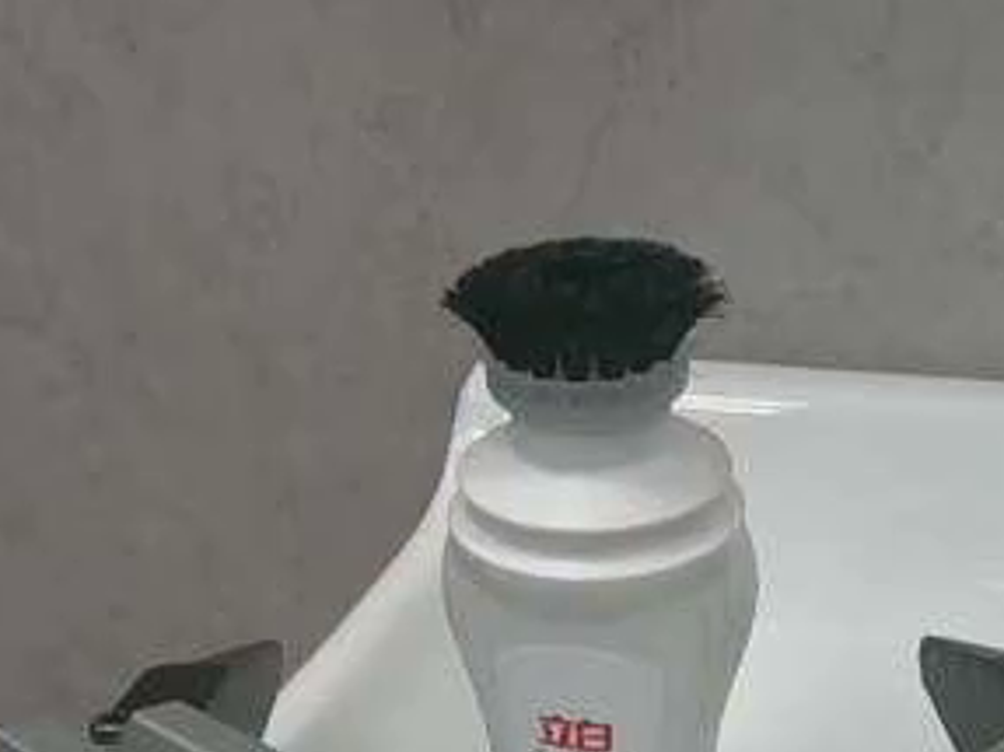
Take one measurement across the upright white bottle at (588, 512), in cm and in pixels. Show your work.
Real span ≈ 3.8 cm
Opposite edges: (449, 512), (743, 512)
Span in pixels = 743 − 449 = 294 px
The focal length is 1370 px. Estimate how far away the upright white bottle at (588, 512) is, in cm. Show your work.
Distance from the camera = focal length × real span / span in pixels = 1370 × 3.8 / 294 = 17.7 cm
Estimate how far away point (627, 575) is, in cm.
16.5
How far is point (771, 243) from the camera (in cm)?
35.6
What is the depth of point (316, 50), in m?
0.379
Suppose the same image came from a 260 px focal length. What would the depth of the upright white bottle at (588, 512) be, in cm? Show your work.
Distance from the camera = focal length × real span / span in pixels = 260 × 3.8 / 294 = 3.4 cm
